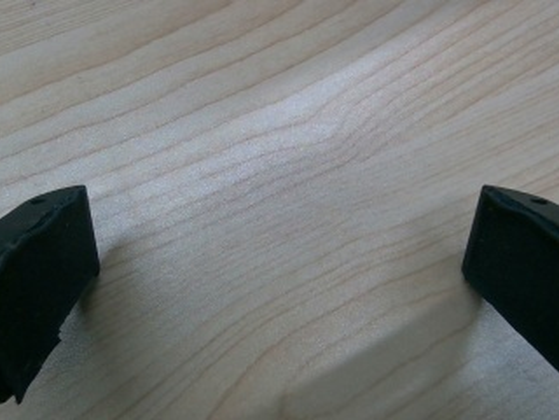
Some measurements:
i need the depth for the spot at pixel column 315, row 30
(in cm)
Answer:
12.9cm
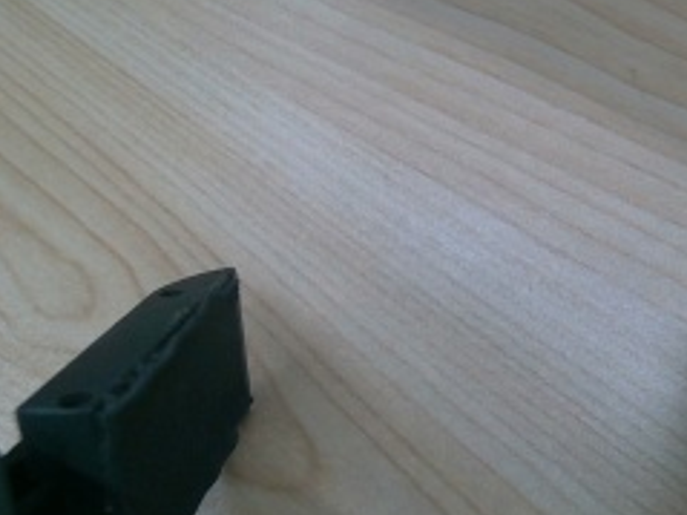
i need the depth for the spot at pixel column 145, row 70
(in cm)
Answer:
14.2cm
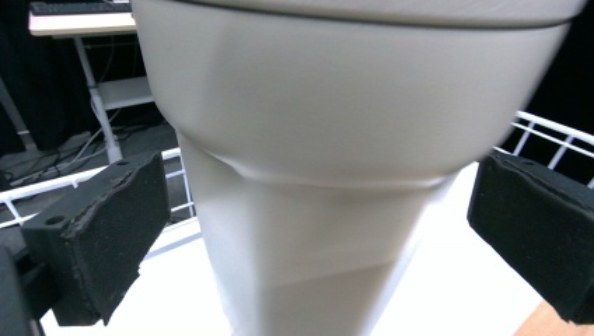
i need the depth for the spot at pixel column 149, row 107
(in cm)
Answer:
194.0cm
